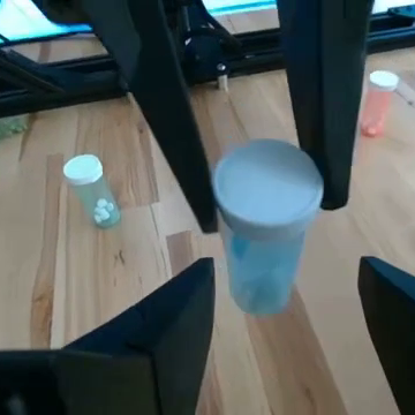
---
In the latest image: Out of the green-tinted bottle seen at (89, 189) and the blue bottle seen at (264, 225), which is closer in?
The blue bottle
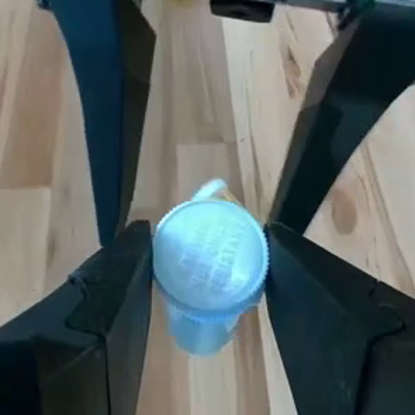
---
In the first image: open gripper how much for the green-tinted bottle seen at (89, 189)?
2.4 centimeters
